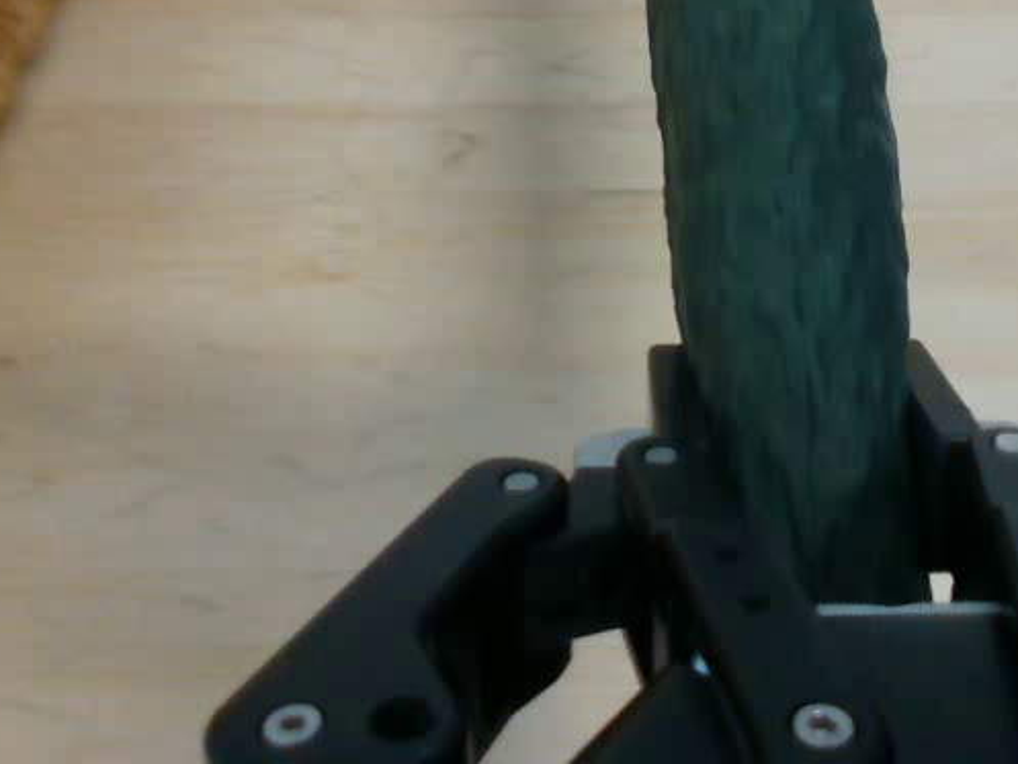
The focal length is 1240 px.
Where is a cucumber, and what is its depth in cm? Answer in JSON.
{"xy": [787, 246], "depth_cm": 16.2}
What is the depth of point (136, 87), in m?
0.33
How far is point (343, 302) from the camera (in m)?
0.32
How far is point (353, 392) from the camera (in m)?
0.31
